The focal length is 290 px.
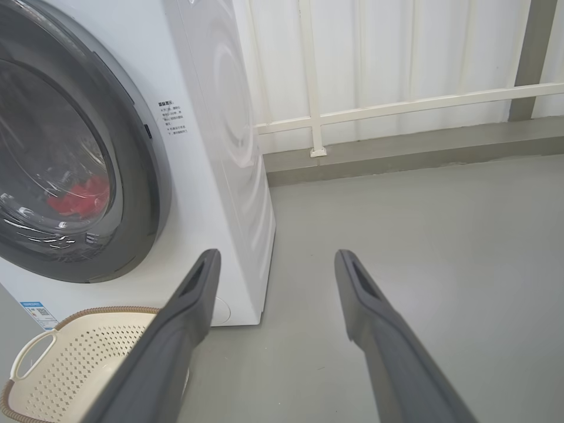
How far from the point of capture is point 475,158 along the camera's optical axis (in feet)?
4.061

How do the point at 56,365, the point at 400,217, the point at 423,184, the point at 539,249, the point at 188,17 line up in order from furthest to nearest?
the point at 423,184
the point at 400,217
the point at 539,249
the point at 56,365
the point at 188,17

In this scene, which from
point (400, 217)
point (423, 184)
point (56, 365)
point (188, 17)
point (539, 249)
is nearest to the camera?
point (188, 17)

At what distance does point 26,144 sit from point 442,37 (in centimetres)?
140.8

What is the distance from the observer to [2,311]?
0.854 meters

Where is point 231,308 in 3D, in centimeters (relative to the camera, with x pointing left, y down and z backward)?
(11.2, 21.4, -61.9)

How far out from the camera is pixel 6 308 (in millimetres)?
865

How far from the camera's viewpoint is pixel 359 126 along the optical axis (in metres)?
1.470

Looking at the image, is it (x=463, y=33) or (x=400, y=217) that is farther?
(x=463, y=33)

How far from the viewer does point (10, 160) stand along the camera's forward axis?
560 mm

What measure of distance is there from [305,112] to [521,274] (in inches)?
40.62

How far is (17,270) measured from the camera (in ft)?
1.975

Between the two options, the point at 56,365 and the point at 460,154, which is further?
the point at 460,154

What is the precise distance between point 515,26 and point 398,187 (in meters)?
0.749

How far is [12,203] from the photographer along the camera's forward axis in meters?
0.538

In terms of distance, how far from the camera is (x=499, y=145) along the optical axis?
47.36 inches

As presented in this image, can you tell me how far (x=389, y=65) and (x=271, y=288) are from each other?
1.055 meters

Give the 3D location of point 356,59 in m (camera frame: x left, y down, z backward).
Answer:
(-0.308, -0.632, -1.260)

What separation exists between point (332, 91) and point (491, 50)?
63.1 cm

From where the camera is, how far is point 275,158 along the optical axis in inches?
57.16

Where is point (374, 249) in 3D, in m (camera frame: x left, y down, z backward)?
(-0.273, 0.115, -0.864)

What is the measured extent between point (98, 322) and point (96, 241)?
224 mm

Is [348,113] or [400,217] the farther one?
[348,113]
